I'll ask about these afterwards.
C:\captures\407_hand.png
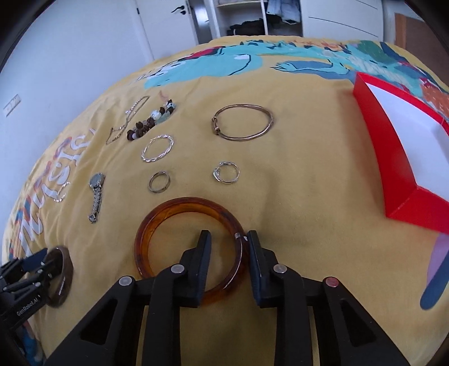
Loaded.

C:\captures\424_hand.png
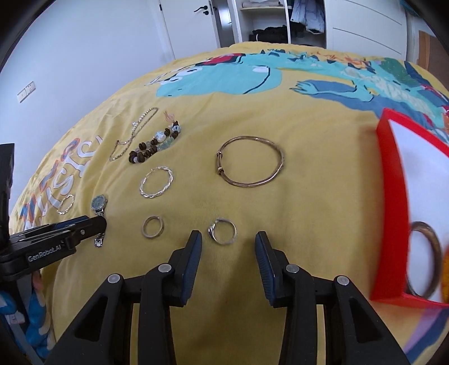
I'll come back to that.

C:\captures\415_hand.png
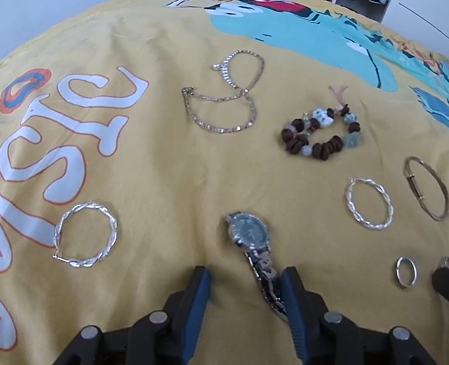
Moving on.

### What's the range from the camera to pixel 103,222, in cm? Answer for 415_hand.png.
11.3

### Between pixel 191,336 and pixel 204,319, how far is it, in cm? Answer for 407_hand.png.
1.4

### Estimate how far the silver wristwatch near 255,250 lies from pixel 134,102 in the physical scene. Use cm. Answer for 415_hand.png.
14.3

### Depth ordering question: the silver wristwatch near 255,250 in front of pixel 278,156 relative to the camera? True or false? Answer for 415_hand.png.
true

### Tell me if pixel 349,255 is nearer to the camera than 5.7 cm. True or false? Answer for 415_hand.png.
false

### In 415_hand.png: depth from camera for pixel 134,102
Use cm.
17.1

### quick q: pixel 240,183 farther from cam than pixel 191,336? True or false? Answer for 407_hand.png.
true

